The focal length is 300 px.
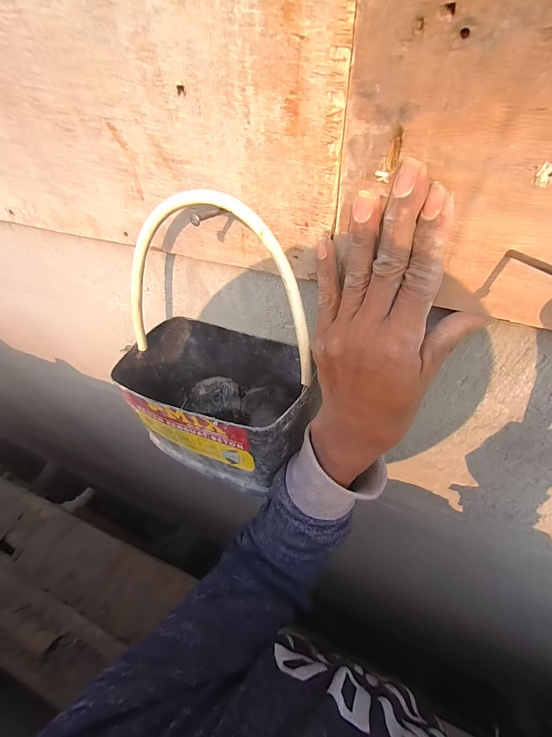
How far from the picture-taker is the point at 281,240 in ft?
0.699

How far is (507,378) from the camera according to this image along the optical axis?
0.241 m

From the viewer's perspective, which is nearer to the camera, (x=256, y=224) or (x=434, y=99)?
(x=434, y=99)

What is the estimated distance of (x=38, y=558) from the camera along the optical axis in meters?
1.314

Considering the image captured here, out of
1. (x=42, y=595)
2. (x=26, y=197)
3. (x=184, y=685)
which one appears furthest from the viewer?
(x=42, y=595)

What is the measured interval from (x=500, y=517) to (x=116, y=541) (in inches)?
56.21

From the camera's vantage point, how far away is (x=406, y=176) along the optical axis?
150 mm

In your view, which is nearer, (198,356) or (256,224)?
(256,224)

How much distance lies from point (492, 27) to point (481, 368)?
202mm

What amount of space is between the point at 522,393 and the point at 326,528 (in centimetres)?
19.7

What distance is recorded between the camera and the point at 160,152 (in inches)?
7.82

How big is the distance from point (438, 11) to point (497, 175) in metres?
0.069

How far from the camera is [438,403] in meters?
0.292

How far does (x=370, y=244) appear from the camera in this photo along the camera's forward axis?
181mm

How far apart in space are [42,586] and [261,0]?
171.1 centimetres

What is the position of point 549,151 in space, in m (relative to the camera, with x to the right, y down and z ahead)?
(0.119, -0.095, 0.130)

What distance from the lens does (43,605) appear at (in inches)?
46.11

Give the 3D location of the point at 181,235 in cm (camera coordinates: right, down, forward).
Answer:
(-7.8, -11.0, 24.7)

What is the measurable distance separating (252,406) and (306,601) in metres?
0.212

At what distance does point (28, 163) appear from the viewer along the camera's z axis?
246mm

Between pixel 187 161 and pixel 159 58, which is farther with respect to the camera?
pixel 187 161

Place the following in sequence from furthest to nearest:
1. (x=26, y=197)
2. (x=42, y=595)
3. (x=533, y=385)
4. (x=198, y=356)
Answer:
(x=42, y=595)
(x=198, y=356)
(x=26, y=197)
(x=533, y=385)

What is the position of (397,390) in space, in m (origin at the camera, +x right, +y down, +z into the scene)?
(0.075, 0.013, 0.188)
